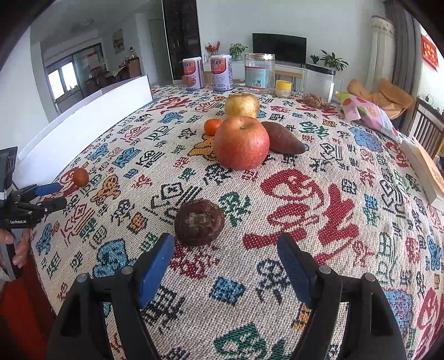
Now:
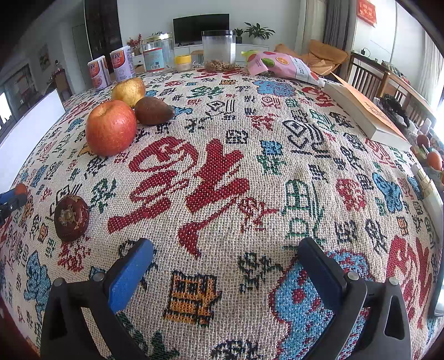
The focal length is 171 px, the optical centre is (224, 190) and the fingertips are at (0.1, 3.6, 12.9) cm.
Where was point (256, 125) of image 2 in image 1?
[362, 180]
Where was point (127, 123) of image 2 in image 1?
[266, 146]
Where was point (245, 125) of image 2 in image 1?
[355, 178]
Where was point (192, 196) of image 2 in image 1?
[322, 232]
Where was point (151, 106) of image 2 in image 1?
[284, 136]
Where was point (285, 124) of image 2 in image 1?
[381, 184]
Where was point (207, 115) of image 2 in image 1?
[323, 157]
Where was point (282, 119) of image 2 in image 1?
[377, 177]
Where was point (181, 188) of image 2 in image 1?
[314, 222]
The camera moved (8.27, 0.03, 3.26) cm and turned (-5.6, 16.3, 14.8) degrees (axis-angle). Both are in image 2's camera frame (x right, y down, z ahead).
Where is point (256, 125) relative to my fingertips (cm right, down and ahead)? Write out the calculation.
Match in image 1: (362, 180)
Lens distortion: too large to triangulate
Estimated depth ≈ 18.1 cm
Right of the camera ≈ 3.6 cm
Down from the camera ≈ -7.3 cm
Offset = (right, down, depth) − fingertips = (3.6, -7.3, 18.1) − (0.1, 3.6, 12.9) = (3.5, -10.9, 5.2) cm
Between the fingers? no
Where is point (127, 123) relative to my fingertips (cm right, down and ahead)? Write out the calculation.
Match in image 1: (266, 146)
Lens distortion: too large to triangulate
Estimated depth ≈ 15.2 cm
Right of the camera ≈ -10.5 cm
Down from the camera ≈ -7.3 cm
Offset = (right, down, depth) − fingertips = (-10.5, -7.3, 15.2) − (0.1, 3.6, 12.9) = (-10.6, -10.9, 2.3) cm
Between the fingers? no
